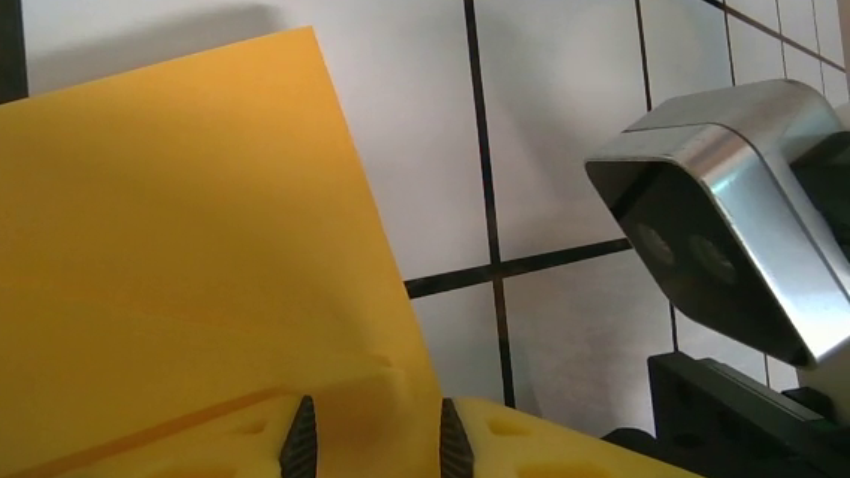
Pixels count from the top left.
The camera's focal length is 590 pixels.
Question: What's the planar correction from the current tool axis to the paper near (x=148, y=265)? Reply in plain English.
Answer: Move 0.033 metres left and 0.027 metres up.

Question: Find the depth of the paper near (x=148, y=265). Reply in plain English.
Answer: Around 0.084 metres.

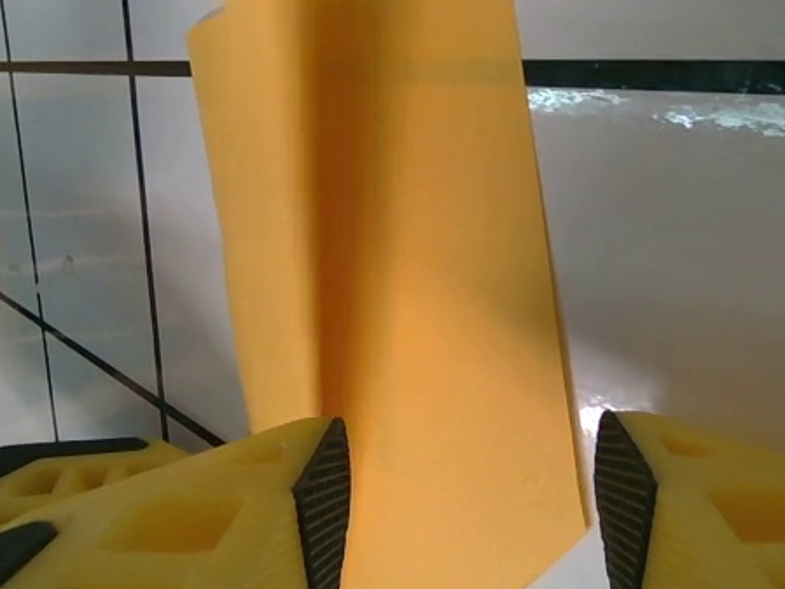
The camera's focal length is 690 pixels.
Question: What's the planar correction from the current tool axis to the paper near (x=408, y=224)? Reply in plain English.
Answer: Move 0.011 metres left and 0.012 metres up.

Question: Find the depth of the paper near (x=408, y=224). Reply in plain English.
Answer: Around 0.125 metres.

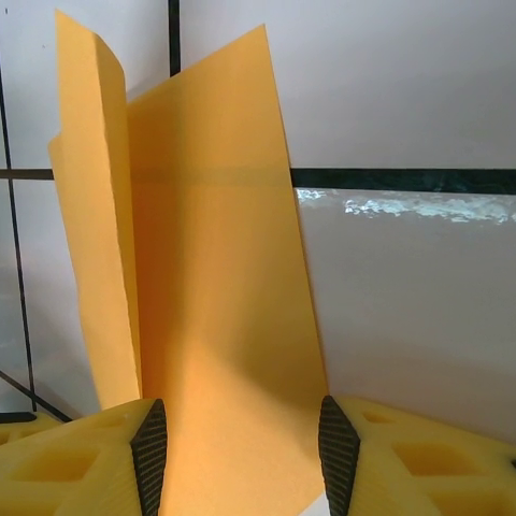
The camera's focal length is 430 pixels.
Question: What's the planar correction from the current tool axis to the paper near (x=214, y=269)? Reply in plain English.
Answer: Move 0.007 metres left and 0.022 metres up.

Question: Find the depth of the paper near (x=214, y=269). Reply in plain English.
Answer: Around 0.108 metres.

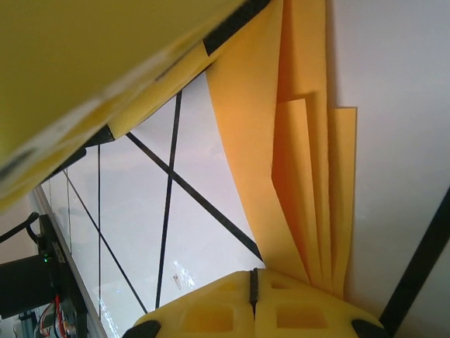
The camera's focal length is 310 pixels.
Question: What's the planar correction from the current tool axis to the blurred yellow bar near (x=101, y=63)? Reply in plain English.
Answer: Move 0.015 metres left and 0.069 metres up.

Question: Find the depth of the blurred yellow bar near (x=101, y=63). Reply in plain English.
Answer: Around 0.028 metres.

